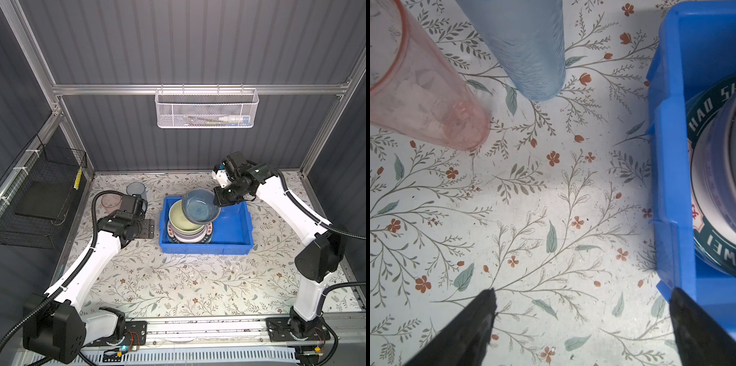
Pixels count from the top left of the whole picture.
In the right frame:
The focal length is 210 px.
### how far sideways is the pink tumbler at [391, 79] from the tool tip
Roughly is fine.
Left 4 inches.

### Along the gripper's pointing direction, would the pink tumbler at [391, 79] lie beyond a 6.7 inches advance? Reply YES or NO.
NO.

